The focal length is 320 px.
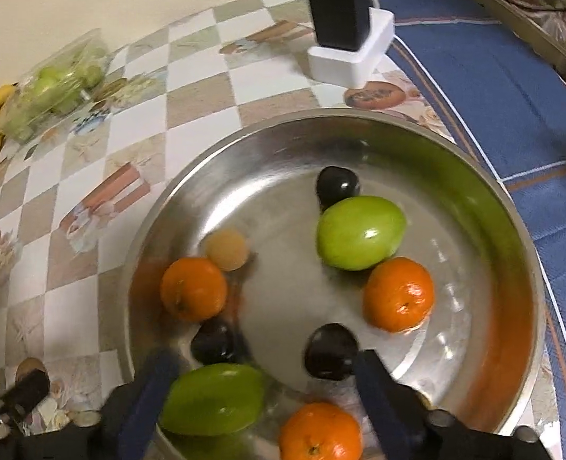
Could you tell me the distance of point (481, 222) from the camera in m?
0.164

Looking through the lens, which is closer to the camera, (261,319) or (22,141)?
(261,319)

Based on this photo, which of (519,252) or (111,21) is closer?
(519,252)

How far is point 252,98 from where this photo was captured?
0.871ft

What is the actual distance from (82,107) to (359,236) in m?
0.383

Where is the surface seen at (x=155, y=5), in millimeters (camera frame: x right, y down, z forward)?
(-172, -332, 356)

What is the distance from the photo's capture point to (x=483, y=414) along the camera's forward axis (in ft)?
0.386

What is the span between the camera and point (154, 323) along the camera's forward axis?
0.172 m

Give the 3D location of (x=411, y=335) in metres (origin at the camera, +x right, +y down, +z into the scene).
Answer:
(0.071, 0.055, 0.159)

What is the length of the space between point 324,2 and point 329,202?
155mm

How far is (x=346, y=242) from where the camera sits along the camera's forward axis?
0.156 meters

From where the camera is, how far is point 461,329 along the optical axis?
0.504ft

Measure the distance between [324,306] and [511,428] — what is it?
12.2cm

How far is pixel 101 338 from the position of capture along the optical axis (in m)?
0.190

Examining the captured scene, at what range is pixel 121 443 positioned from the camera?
0.057 m

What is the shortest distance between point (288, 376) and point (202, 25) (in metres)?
0.414

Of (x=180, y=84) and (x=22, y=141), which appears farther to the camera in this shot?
(x=22, y=141)

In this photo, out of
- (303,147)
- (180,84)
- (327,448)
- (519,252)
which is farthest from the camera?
(180,84)

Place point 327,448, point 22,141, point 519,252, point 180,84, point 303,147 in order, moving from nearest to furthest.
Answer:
point 327,448 < point 519,252 < point 303,147 < point 180,84 < point 22,141

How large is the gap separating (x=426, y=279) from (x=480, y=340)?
0.054 meters

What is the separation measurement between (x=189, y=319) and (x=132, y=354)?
0.038 meters

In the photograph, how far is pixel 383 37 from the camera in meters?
0.249

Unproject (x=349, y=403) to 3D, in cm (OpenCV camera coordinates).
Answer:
(3.6, 9.0, 14.9)
